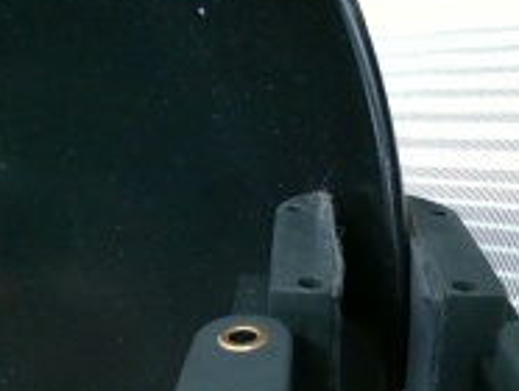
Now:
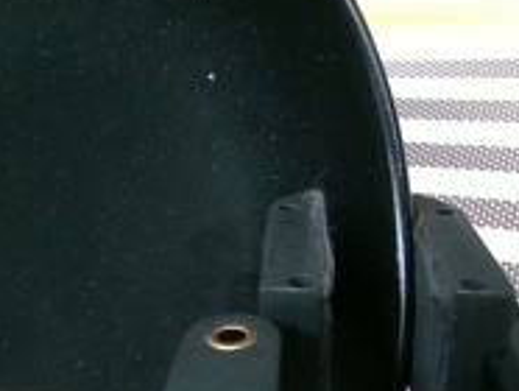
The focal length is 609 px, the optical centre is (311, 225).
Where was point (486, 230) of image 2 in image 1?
out of view
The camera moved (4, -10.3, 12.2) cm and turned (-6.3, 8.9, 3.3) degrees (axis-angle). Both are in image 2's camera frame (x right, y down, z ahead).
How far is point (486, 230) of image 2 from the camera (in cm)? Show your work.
Same point in image 1: out of view, so can't triangulate
Depth by eye ≈ 18.1 cm
